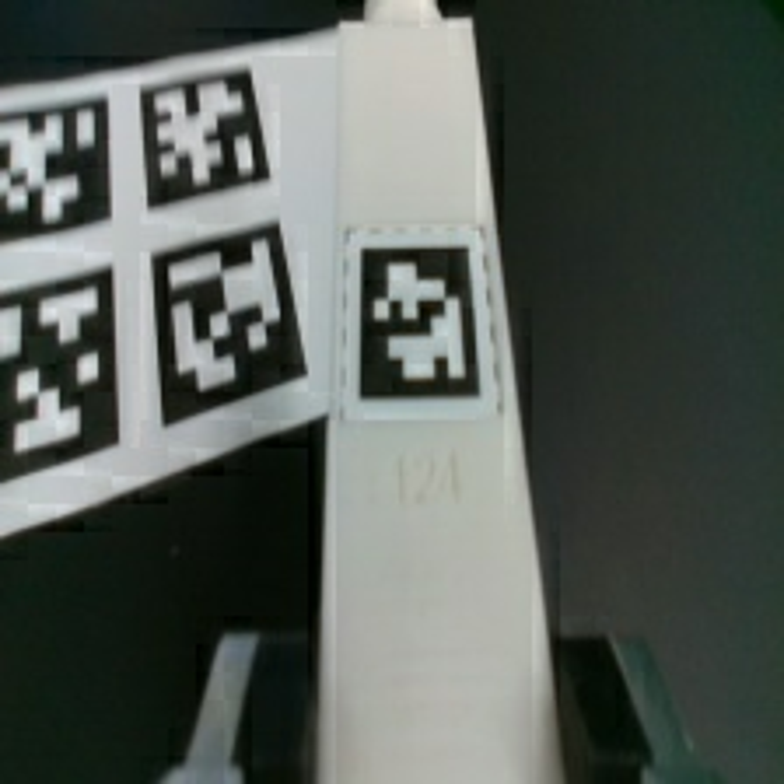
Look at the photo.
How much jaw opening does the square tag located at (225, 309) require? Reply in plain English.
The width of the square tag located at (225, 309) is 4.7cm.
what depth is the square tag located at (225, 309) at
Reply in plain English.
In camera coordinates, the square tag located at (225, 309) has a depth of 20.3cm.
